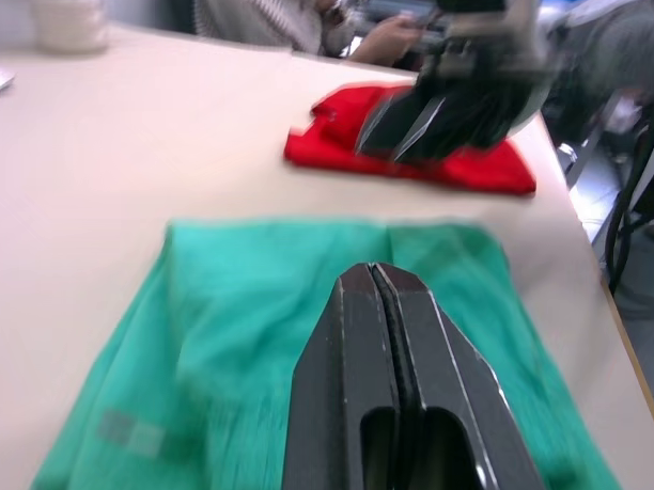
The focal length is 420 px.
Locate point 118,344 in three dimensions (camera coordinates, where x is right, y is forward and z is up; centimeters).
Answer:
(-10.5, 20.9, -5.0)

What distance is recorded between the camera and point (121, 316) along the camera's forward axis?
22.2 centimetres

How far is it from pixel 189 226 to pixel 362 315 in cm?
20.6

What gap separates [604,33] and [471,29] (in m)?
0.106

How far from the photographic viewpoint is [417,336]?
0.067m

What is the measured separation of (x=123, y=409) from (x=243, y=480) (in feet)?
0.205

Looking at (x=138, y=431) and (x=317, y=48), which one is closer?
(x=138, y=431)

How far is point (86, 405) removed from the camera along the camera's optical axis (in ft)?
0.587

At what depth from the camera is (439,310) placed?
0.073 metres

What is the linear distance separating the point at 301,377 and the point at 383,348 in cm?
1.3

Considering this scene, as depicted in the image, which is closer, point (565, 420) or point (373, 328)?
point (373, 328)

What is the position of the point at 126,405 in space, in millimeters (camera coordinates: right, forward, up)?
(-80, 166, -64)

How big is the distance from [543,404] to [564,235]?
203mm

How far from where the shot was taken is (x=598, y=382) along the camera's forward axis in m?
0.224

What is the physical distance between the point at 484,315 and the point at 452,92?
11.9 centimetres

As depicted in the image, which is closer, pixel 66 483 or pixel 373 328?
pixel 373 328

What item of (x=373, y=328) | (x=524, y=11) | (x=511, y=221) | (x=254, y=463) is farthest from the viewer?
(x=511, y=221)

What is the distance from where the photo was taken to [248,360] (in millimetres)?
173

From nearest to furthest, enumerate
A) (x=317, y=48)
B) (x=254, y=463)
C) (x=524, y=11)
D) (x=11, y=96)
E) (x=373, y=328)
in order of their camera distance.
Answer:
(x=373, y=328) < (x=254, y=463) < (x=524, y=11) < (x=11, y=96) < (x=317, y=48)

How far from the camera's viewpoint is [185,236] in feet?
0.804

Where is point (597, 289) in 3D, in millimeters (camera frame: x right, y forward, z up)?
(189, 291, -31)

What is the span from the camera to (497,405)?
0.059 metres

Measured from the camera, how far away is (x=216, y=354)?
17.0 cm
